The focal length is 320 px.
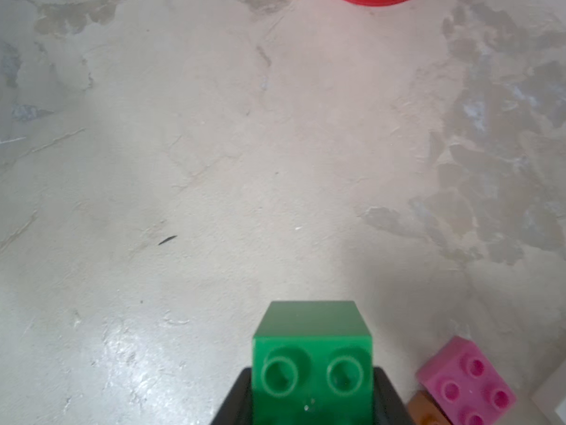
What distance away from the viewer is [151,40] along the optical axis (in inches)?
9.24

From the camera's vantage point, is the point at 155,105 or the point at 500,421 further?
the point at 155,105

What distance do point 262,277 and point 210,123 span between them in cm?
10.0

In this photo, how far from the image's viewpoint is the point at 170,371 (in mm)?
187

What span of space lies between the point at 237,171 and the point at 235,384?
0.137 meters

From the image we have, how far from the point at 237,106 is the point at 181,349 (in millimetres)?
145

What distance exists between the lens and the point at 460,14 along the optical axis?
214 mm

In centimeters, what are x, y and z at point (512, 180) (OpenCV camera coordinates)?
(14.5, -1.9, 18.5)

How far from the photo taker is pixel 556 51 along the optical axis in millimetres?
200

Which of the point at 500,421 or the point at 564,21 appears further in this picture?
the point at 564,21

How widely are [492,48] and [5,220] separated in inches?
13.27

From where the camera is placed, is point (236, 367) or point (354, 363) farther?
point (236, 367)

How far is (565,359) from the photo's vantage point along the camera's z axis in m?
0.162

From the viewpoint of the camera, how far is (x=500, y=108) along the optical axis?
196mm

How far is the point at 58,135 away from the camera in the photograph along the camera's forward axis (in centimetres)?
22.6

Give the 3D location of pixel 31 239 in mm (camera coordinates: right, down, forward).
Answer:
(-154, 15, 213)

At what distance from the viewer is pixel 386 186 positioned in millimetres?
194

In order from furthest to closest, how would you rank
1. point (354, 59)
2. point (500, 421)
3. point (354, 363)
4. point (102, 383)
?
point (354, 59), point (102, 383), point (500, 421), point (354, 363)

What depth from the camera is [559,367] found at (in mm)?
161

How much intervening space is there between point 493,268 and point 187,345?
0.602 ft

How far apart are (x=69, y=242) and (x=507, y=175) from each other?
27.6 centimetres

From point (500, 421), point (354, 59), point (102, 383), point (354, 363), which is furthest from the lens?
point (354, 59)

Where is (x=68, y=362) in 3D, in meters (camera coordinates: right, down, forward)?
(-0.121, 0.080, 0.195)
